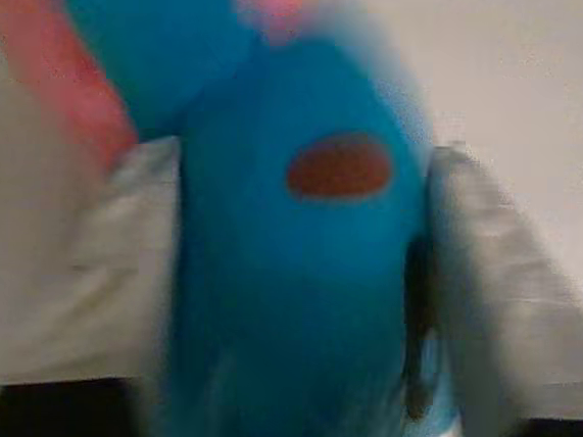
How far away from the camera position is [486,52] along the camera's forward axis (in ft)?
1.131

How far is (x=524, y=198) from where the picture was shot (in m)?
0.309

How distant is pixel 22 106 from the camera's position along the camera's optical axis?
0.822ft

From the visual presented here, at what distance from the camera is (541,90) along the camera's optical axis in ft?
1.132

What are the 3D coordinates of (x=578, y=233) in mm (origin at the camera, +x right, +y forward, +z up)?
(129, 310, -6)

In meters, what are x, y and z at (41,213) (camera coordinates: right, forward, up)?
(-0.091, 0.235, 0.002)

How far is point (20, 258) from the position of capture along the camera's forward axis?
8.89 inches

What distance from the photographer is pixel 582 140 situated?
33.7 cm

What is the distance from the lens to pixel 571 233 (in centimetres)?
30.9

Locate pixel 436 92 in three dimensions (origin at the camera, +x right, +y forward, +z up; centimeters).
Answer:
(6.8, 32.2, 6.1)

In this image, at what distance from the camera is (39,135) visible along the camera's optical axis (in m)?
0.248

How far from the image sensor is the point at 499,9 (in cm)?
36.3
